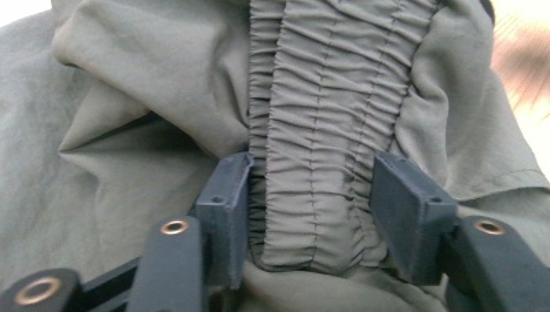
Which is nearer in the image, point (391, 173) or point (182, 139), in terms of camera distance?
point (391, 173)

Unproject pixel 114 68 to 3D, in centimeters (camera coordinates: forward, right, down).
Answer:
(9.7, -5.2, -2.8)

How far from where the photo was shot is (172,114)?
0.330 feet

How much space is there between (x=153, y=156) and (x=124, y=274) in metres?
0.077

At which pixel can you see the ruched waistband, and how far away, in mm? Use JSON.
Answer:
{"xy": [319, 132], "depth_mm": 105}

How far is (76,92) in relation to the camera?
0.166 metres

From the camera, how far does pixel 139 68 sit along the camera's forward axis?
97 mm

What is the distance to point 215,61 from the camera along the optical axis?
0.339 feet

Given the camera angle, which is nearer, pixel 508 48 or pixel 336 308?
pixel 336 308

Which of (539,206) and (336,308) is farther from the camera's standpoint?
(539,206)

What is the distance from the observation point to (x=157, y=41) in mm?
97

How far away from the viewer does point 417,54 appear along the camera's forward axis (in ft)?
0.350

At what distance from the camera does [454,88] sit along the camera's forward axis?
111 mm

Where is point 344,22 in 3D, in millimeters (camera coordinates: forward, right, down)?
(98, 23, -44)

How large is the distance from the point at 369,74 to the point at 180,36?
0.066 meters

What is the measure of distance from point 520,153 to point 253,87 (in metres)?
0.112

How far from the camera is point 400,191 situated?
83 millimetres
